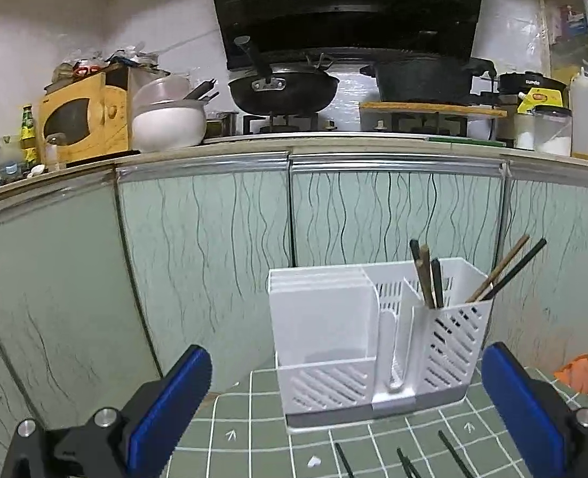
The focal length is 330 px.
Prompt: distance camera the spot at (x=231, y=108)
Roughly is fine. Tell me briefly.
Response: Approximately 114 centimeters.

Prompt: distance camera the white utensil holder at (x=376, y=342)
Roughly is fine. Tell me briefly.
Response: Approximately 31 centimeters.

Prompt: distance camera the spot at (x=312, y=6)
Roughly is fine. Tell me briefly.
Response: Approximately 89 centimeters.

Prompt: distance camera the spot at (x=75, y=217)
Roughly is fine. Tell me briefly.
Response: Approximately 61 centimeters.

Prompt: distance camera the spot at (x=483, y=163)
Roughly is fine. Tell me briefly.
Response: Approximately 57 centimeters.

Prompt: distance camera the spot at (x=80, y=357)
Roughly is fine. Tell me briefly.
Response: Approximately 59 centimeters.

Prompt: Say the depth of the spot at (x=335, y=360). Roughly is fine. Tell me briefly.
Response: 33 centimeters, roughly.

